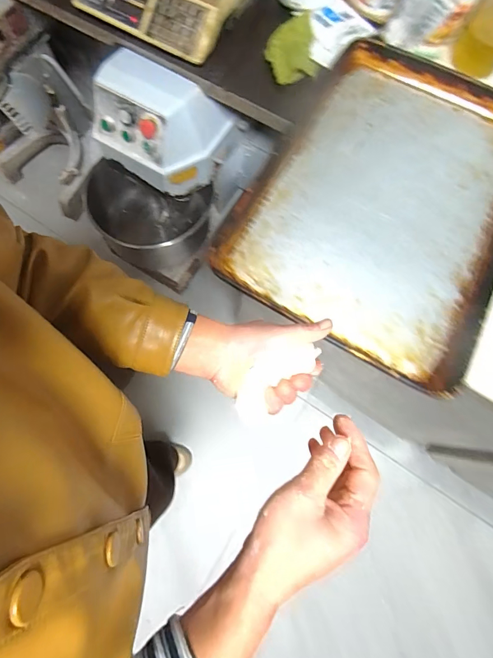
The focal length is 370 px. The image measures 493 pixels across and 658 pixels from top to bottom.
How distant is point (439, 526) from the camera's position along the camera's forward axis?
1.39 metres

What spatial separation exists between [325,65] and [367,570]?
60.73 inches

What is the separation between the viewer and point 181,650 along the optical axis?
0.28m

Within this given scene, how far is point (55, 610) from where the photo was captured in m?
0.18

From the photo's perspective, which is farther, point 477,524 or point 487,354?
point 477,524

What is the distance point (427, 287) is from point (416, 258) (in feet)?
0.17

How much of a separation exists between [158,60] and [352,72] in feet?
1.39

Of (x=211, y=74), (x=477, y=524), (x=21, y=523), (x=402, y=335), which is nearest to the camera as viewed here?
(x=21, y=523)

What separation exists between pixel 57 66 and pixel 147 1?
2.101 feet

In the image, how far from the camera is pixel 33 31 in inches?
36.41

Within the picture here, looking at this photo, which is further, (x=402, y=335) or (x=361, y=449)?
(x=402, y=335)

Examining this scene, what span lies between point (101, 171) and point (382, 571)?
1612 mm

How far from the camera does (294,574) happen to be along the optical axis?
0.919 ft

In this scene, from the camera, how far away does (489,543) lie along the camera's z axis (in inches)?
52.59

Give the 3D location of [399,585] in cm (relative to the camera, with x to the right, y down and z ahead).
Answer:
(49.2, 82.1, 140.4)

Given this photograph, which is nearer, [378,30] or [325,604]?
[378,30]

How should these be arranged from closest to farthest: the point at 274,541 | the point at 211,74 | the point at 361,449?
the point at 274,541, the point at 361,449, the point at 211,74

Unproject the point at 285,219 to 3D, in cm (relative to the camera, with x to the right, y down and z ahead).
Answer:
(6.7, -20.2, 64.5)

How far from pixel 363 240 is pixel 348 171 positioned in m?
0.15

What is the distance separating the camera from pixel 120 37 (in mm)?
725

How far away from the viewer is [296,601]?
146.1 centimetres

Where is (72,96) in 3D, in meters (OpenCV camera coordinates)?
(-0.629, -0.842, 1.179)

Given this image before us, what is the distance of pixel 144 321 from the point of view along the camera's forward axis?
33.7 centimetres
